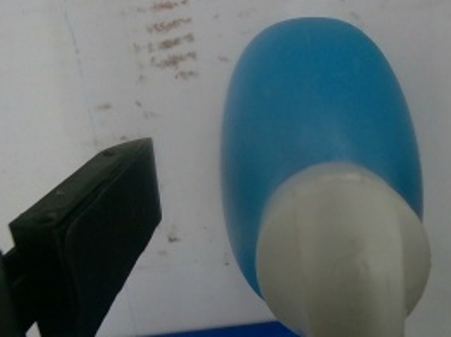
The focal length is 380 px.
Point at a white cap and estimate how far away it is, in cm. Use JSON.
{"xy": [341, 243], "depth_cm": 6.1}
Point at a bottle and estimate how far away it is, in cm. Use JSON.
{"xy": [321, 174], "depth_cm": 7.1}
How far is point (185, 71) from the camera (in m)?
0.244
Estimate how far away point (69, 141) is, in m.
0.249
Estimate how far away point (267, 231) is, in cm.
6.9
